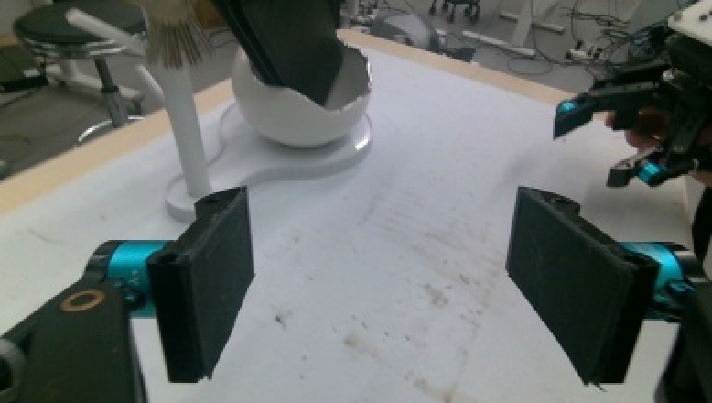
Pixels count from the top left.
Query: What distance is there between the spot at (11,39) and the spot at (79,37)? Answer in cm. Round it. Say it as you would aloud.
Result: One hundred fifty-two centimetres
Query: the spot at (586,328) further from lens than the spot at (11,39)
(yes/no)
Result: No
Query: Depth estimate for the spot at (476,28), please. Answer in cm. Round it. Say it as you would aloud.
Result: Two hundred seventy-seven centimetres
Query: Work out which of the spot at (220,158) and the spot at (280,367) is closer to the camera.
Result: The spot at (280,367)
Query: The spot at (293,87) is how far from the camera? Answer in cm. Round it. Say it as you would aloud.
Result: Thirty-five centimetres
